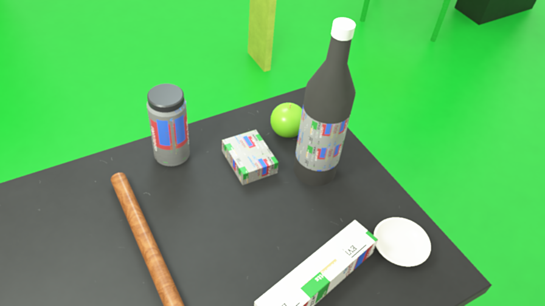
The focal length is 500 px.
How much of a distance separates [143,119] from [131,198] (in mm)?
1281

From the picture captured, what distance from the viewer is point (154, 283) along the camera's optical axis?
2.294 ft

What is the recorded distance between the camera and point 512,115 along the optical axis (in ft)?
7.201

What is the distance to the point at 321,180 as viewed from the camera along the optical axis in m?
0.852

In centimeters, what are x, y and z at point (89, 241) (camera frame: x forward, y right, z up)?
(75.4, -27.9, -13.6)

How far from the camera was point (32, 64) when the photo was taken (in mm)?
2196

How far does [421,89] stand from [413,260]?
1646 mm

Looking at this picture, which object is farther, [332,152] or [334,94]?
[332,152]

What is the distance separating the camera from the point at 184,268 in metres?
0.735

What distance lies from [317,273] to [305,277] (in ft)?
0.064

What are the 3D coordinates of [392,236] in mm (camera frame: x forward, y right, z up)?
(796, 193, -134)

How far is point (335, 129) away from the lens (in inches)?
30.02

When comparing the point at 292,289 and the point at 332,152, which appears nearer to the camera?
the point at 292,289

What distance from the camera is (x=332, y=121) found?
0.748 metres

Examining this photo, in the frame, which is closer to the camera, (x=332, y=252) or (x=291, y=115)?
(x=332, y=252)

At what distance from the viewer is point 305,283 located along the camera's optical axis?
0.687m

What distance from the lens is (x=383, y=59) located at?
2412 mm

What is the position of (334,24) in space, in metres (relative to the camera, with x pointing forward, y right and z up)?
(0.664, 0.083, 0.173)

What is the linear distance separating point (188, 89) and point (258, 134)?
4.362 ft

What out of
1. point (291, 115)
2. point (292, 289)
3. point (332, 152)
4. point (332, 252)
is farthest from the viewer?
point (291, 115)

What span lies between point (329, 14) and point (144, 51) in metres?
1.008

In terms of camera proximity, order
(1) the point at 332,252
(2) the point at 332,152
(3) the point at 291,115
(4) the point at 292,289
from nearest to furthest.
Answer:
(4) the point at 292,289, (1) the point at 332,252, (2) the point at 332,152, (3) the point at 291,115

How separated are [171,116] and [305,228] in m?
0.278
